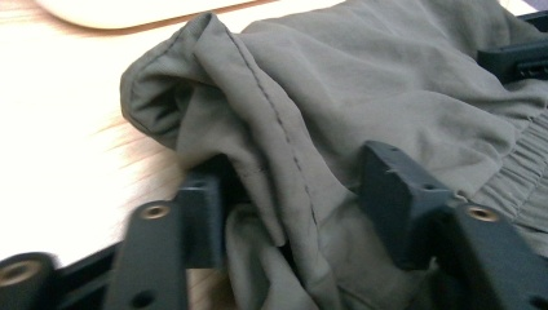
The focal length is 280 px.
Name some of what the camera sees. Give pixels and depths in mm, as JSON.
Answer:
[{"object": "cloth", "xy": [361, 96], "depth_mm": 115}]

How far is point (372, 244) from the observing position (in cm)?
8.4

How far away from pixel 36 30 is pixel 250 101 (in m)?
0.122

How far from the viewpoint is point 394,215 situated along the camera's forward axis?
78 millimetres

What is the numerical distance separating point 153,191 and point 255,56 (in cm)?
6.1

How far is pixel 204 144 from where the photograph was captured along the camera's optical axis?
8.0cm

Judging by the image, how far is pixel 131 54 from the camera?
0.132 m

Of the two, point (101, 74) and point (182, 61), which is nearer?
point (182, 61)

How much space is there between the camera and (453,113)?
130 mm

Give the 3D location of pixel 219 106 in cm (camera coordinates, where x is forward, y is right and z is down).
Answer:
(8.1, -1.6, -1.4)

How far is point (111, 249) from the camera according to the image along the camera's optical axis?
6.6 cm

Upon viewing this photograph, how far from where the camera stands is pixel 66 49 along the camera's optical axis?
0.125 meters

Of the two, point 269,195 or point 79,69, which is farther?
point 79,69

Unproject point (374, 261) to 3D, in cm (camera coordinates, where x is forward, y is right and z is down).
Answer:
(8.0, 2.9, 3.1)

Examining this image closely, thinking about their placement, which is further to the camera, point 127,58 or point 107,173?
point 127,58

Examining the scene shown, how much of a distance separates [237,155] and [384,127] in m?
0.061

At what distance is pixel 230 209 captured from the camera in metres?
0.085

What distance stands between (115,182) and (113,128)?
2.4 centimetres
